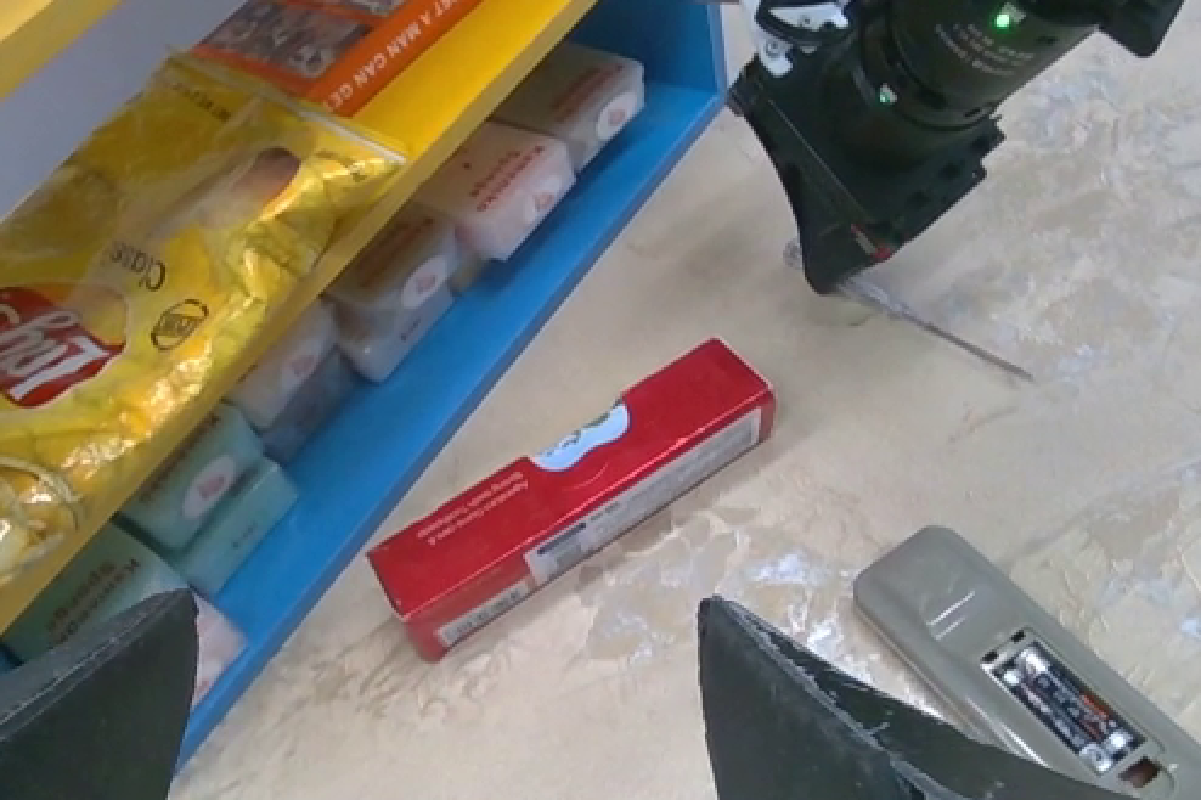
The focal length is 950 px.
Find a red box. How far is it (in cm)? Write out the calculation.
Position in the image: (516, 531)
Opposite edges: (397, 610), (751, 370)
Size in the image = sqrt((751 - 397)^2 + (610 - 370)^2) = 428 px
Real size ≈ 18.1 cm
Distance = focal length * real size / size in the image = 950 * 18.1 / 428 = 40.2 cm
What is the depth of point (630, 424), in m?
0.409
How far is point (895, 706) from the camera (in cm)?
10.0
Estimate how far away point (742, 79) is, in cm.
38.3
